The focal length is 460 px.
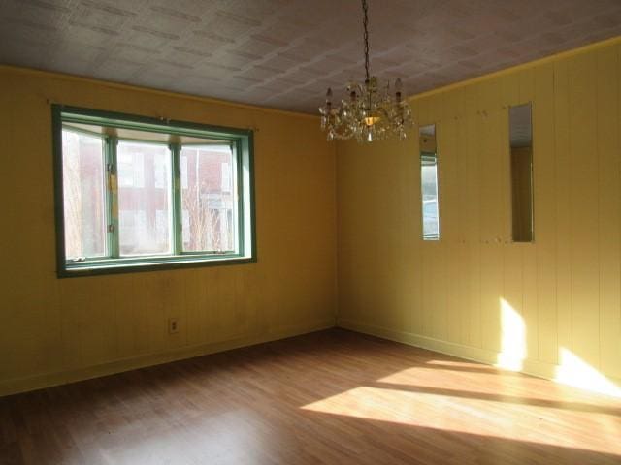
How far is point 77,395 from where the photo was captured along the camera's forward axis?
351 centimetres

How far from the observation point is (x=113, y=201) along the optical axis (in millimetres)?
4234

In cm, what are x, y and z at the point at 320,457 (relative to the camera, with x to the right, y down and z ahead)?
(6, 123, 252)

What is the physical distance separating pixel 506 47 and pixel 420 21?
0.88 metres

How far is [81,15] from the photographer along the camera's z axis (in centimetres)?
270

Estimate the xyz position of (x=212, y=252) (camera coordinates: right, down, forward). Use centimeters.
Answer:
(-104, 21, 488)

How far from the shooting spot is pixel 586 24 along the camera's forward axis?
2.98 metres

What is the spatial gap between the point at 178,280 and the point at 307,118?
233 centimetres

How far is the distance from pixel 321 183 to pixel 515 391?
9.92ft

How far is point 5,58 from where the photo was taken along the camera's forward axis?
3.35 m

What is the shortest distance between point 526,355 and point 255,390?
224 cm

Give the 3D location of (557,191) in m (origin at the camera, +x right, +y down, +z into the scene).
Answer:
(1.92, -0.32, 3.60)

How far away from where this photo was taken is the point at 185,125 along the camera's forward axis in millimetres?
4414

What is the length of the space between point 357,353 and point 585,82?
2.99 m

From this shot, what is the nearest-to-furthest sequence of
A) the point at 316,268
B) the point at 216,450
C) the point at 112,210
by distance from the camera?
the point at 216,450 → the point at 112,210 → the point at 316,268

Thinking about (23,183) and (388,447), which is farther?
(23,183)

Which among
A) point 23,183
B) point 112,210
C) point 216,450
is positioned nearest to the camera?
point 216,450

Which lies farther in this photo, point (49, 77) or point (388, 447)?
point (49, 77)

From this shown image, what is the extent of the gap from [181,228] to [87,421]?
2.09 metres

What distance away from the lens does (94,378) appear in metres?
3.89

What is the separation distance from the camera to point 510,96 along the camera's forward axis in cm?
387

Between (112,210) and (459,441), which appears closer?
(459,441)

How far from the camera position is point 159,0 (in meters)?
2.54
